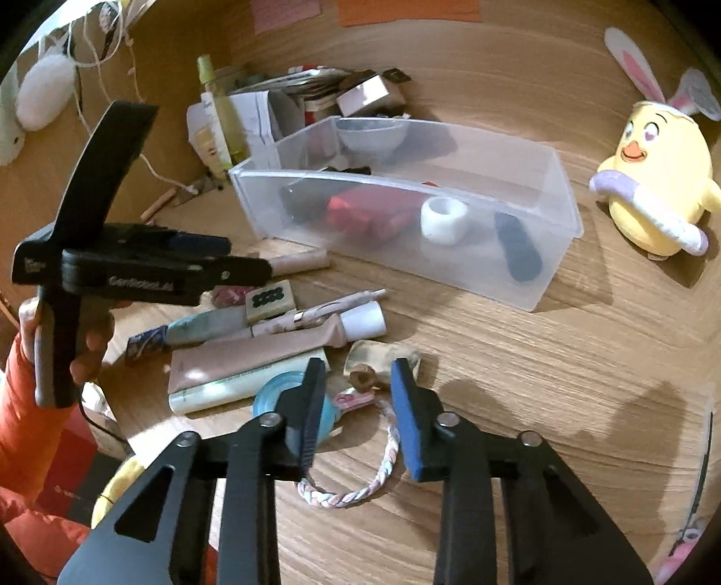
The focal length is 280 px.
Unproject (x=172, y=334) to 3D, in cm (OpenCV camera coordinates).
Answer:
(-13.9, 2.7, 17.8)

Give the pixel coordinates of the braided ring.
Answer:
[361, 477]

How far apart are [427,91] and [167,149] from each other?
43.9cm

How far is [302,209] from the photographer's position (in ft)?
0.66

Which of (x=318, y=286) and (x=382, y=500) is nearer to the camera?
(x=382, y=500)

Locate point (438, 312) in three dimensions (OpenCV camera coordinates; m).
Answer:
(0.054, 0.008, 0.177)

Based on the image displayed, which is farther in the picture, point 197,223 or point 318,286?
point 197,223

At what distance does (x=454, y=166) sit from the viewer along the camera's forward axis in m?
0.26

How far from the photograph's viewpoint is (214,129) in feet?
1.00

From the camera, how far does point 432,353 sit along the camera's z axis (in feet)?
0.52

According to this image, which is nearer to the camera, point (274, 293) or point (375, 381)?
point (375, 381)

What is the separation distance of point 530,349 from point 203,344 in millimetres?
214

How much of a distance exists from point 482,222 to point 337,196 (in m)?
0.09

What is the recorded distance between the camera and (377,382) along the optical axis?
141mm

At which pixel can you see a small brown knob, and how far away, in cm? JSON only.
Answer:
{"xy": [363, 378], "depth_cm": 13.8}

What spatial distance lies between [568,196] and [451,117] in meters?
0.28

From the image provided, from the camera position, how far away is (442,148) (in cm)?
25.2

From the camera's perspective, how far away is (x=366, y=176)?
0.514 ft

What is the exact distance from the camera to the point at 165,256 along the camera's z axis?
0.12 metres
